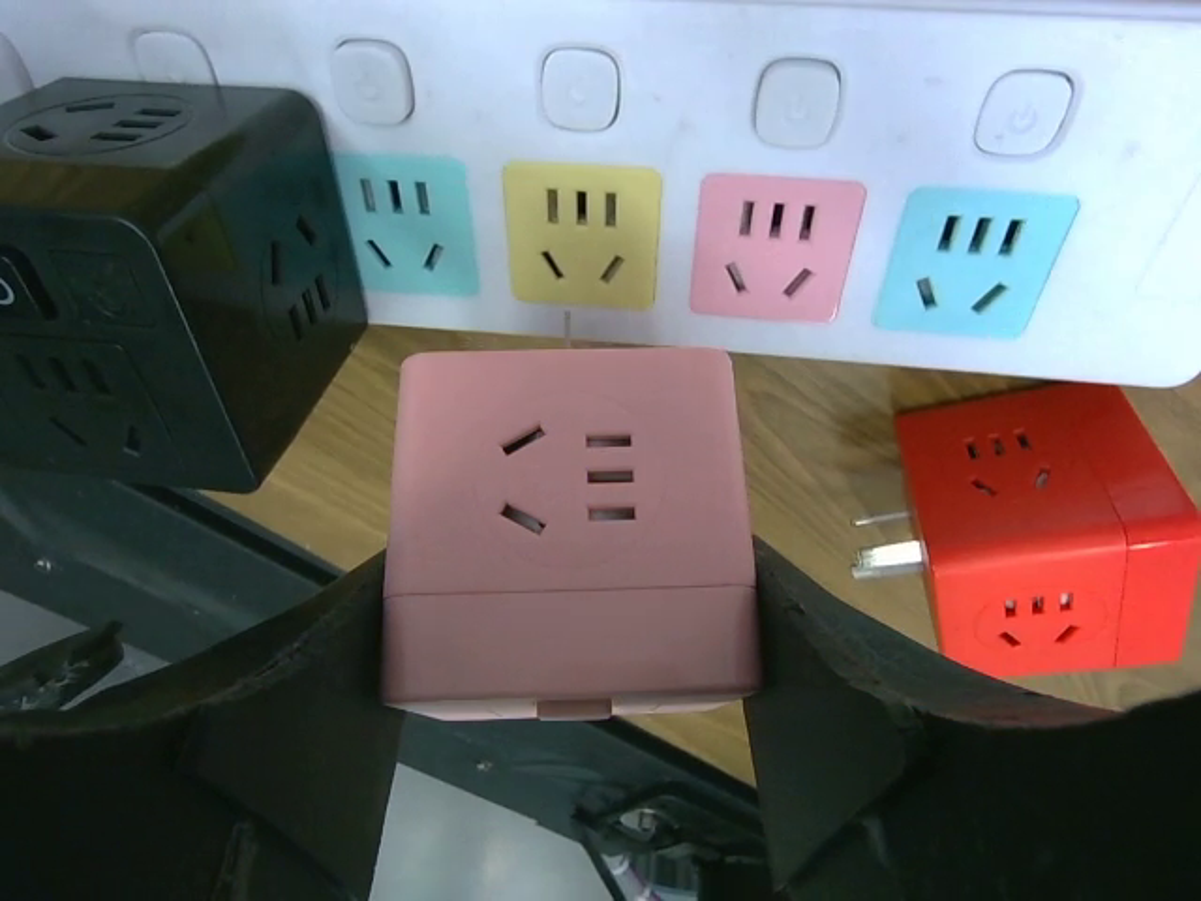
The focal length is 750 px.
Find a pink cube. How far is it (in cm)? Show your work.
Pixel: (573, 562)
Edge pixels: (571, 350), (571, 717)
Size in pixels = 717 - 350 = 367 px
True size ≈ 6.1 cm
Distance = focal length · true size / size in pixels = 750 · 6.1 / 367 = 12.5 cm
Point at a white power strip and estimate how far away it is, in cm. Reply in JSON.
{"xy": [886, 94], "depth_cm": 13.9}
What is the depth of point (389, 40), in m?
0.144
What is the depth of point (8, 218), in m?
0.113
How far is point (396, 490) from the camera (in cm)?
12.2
